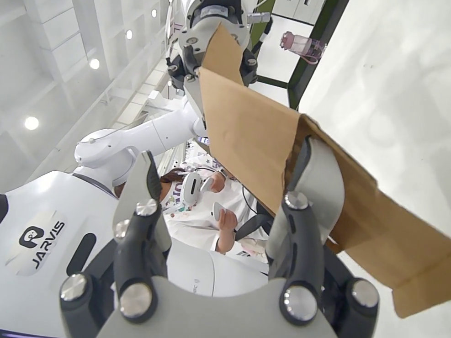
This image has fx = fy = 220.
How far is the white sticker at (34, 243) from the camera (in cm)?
30.1
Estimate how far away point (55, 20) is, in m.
3.93
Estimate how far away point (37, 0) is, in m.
3.52
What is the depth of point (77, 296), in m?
0.06
